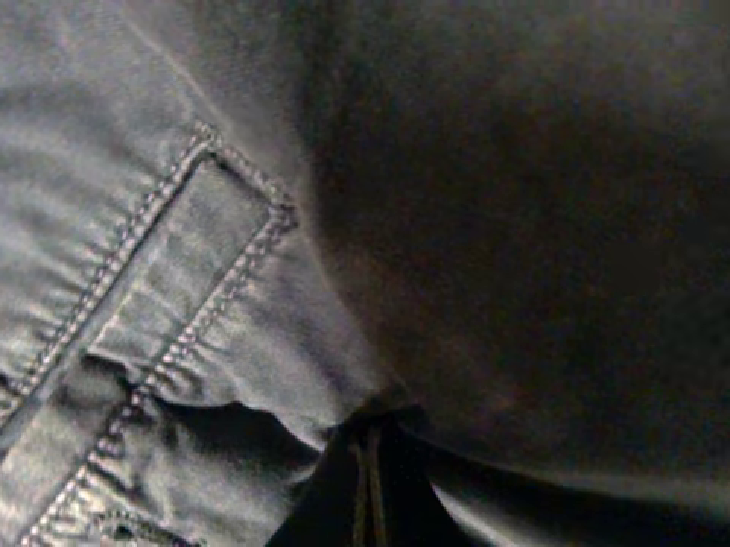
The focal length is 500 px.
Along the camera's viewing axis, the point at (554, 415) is 9cm out.
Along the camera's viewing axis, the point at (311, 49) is 9cm out.
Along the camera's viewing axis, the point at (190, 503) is 11cm out.
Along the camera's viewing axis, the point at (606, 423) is 9cm out.
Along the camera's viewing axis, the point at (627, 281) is 8cm out.
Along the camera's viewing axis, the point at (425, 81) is 8cm out.
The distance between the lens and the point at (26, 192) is 11cm.
